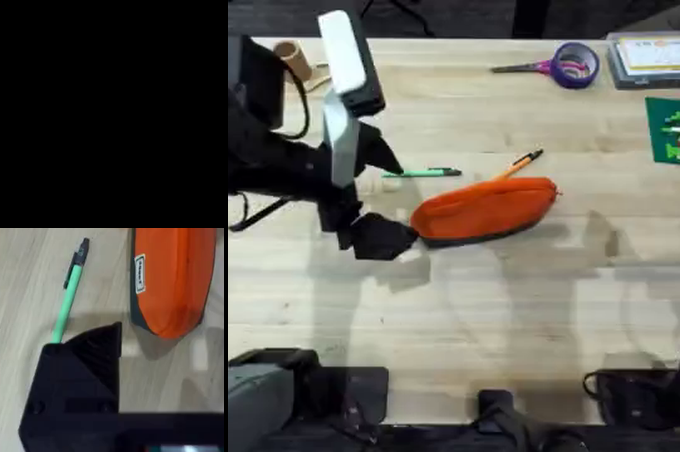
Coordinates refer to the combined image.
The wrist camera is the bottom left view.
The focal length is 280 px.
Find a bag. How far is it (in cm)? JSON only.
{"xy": [174, 252], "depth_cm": 23.0}
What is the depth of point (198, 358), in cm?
31.0
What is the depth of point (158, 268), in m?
0.249
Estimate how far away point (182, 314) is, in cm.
24.1
